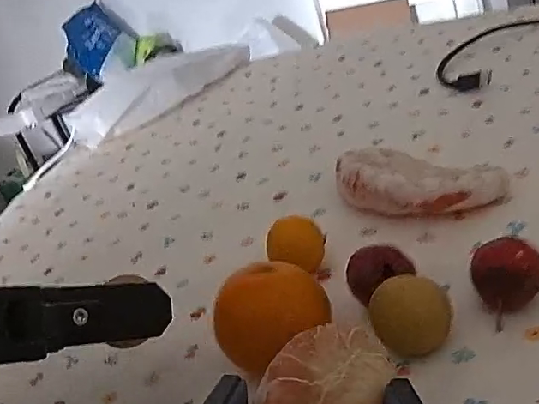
Which side of the photo, bottom or top, should a crop start from so that the small orange located at [293, 238] disappears before the yellow-green fruit located at [412, 312]? Answer in JSON.
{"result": "top"}
Pushing it toward the image centre, which direction does the yellow-green fruit located at [412, 312] go: right or left? Answer in JSON.
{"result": "left"}
To keep a tool well away from the small orange located at [293, 238], on which side of the red fruit located at [507, 265] should it wait, left or right in the image? Answer in JSON.
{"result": "right"}
With the camera turning rightward, would whatever is at the centre of the current view leave the shot earlier or later than the red fruit located at [507, 265]? Answer in JSON.
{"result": "earlier"}
If the yellow-green fruit located at [412, 312] stays put and the small orange located at [293, 238] is nudged so they separate, which way is the small orange located at [293, 238] nudged, left or right, as the camera sees it? Answer in JSON.
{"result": "left"}
